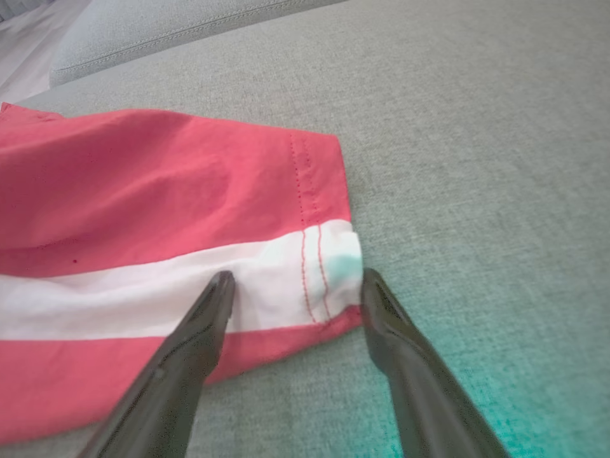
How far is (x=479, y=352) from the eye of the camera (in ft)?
0.29

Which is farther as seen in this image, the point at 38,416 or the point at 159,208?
the point at 159,208

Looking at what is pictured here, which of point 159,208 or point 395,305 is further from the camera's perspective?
point 159,208

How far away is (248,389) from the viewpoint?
0.09m

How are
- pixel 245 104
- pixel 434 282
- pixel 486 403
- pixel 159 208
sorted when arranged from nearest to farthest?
pixel 486 403 → pixel 434 282 → pixel 159 208 → pixel 245 104

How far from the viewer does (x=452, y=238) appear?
0.362 ft

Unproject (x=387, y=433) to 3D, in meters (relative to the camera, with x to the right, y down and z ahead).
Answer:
(0.022, 0.054, 0.079)

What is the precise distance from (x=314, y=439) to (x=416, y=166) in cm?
10.6

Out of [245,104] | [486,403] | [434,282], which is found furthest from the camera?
[245,104]

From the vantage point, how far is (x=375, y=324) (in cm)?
8.3

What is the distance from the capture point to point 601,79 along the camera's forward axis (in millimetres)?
155

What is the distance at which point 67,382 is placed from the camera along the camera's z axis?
91 mm

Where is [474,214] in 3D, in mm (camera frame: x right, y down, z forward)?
(61, -5, 115)

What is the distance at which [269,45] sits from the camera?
233mm

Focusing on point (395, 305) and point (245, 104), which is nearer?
point (395, 305)

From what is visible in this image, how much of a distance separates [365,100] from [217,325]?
134mm

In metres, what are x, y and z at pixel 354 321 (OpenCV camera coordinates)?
(0.015, 0.029, 0.096)

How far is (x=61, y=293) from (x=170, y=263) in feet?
0.13

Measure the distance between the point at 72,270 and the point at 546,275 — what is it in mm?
167

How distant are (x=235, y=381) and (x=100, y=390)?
0.140 feet

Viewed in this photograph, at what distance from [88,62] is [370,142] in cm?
51.0

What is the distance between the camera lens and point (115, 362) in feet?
0.31

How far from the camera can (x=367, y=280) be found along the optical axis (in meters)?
0.10
